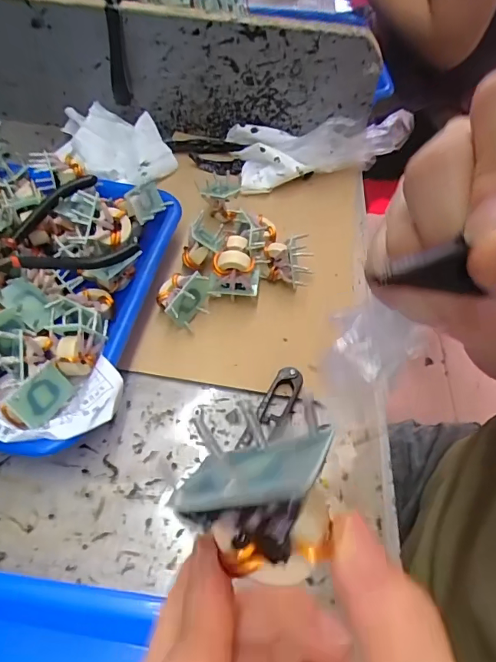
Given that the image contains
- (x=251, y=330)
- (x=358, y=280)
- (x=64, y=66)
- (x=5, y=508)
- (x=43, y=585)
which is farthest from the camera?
(x=64, y=66)

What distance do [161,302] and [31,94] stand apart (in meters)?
0.312

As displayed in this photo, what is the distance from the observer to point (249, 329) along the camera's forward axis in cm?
35.9

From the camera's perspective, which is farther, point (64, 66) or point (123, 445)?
point (64, 66)

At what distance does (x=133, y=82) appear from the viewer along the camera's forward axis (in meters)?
0.455

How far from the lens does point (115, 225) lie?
34.7 centimetres

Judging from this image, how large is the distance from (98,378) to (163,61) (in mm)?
326

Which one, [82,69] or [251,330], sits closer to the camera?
[251,330]

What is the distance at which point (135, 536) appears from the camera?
0.883 feet

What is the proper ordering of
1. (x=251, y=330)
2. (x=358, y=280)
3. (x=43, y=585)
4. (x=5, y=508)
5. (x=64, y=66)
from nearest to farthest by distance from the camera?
(x=43, y=585) → (x=5, y=508) → (x=251, y=330) → (x=358, y=280) → (x=64, y=66)

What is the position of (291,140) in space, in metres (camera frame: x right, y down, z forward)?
(0.043, -0.191, 0.463)

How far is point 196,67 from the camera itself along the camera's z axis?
439mm

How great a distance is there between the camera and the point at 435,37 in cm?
64.8

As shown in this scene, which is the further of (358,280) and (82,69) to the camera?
(82,69)

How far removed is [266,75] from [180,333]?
27.0 cm

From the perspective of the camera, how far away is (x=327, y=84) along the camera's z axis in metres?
0.443

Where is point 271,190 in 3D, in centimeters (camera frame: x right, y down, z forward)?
(2.3, -13.9, 45.8)

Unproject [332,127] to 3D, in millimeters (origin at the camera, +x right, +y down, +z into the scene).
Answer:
(78, -190, 430)

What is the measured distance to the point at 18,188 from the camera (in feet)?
1.274

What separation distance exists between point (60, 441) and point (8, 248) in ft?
0.492

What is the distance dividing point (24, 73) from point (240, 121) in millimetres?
223

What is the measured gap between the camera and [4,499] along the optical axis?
10.82 inches

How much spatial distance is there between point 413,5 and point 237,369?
2.794 feet
